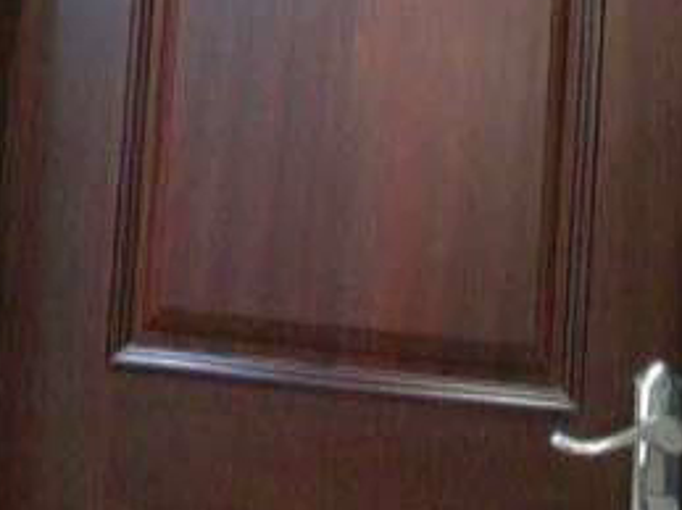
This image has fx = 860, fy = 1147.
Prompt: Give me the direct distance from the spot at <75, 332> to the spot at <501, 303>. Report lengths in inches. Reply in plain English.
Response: That's roughly 15.8 inches.

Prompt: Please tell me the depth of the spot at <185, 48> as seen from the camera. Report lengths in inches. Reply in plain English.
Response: Roughly 32.3 inches.

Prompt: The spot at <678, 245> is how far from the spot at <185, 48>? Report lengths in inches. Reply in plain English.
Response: 18.8 inches

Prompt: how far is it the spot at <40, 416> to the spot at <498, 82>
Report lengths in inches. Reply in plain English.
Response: Around 19.4 inches.

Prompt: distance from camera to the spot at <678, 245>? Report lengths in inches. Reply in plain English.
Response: 31.2 inches from the camera.

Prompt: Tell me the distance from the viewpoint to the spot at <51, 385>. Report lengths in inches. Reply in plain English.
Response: It's roughly 31.2 inches from the lens.

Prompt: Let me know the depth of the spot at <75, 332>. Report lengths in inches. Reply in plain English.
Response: Approximately 31.4 inches.

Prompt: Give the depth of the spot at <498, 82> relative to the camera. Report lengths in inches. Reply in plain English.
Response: Maybe 32.0 inches.

